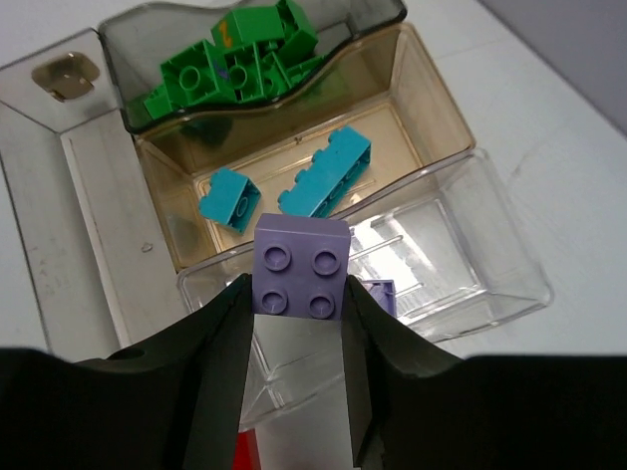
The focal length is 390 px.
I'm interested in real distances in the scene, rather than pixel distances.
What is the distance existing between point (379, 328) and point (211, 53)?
0.178m

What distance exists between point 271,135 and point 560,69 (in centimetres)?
19.7

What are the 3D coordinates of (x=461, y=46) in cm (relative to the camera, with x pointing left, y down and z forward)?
(-10.3, -13.1, 27.0)

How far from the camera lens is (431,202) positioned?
24.9 cm

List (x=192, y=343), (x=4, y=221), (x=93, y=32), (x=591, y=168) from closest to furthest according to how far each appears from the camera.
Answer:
1. (x=192, y=343)
2. (x=93, y=32)
3. (x=591, y=168)
4. (x=4, y=221)

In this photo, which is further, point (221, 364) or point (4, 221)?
point (4, 221)

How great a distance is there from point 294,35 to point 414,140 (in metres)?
0.101

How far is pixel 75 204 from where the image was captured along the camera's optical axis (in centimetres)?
27.6

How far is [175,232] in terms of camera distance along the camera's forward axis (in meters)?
0.204

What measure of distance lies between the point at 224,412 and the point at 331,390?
0.153 meters

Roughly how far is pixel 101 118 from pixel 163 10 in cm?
10.0

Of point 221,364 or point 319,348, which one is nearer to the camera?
point 221,364

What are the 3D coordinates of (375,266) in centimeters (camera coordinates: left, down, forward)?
(-3.9, 2.0, 24.6)

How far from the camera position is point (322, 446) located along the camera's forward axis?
0.756ft

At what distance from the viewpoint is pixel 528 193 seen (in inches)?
9.70

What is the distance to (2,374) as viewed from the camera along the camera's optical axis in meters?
0.033

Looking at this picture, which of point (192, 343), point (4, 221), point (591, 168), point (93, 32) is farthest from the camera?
point (4, 221)

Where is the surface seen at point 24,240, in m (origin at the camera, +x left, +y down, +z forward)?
(0.203, 0.004, 0.272)

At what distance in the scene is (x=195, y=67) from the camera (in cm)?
21.5

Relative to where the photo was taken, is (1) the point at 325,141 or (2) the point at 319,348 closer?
(2) the point at 319,348

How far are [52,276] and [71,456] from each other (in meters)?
0.274

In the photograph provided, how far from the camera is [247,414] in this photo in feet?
0.774

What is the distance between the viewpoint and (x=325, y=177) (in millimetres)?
225
